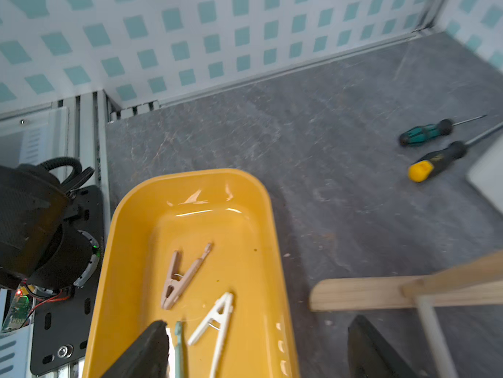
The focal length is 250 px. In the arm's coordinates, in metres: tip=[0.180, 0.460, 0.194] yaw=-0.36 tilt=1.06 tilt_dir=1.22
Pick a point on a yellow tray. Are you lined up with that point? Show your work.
Yellow tray: at (180, 210)
Where the gripper would land if lowered straight down: (257, 362)
Offset right in the picture ≈ -0.098 m
Offset up in the picture ≈ 0.152 m
Picture right, in the arm's axes = (cos(yaw), sin(yaw)) = (cos(-0.36), sin(-0.36)) = (0.936, -0.352)
Picture up, in the arm's axes = (-sin(yaw), cos(yaw)) = (0.352, 0.936)
Move = offset right · picture right + offset up · picture up = -0.098 · (0.936, -0.352) + 0.152 · (0.352, 0.936) = (-0.038, 0.177) m
New position = tip + move = (0.180, 0.460) + (-0.038, 0.177) = (0.142, 0.637) m
Distance to move = √((-0.038)² + 0.177²) = 0.181 m
Lined up (within 0.02 m)? 0.181 ≥ 0.02, so no
